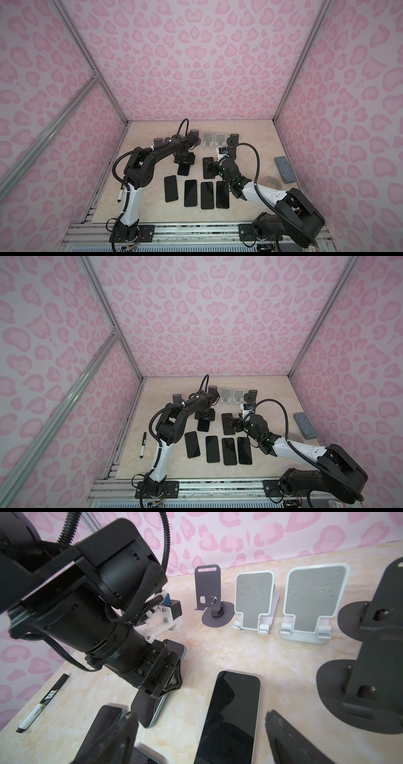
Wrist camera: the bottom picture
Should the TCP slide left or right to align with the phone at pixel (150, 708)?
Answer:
left
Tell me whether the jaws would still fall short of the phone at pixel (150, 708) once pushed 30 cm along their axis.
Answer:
no
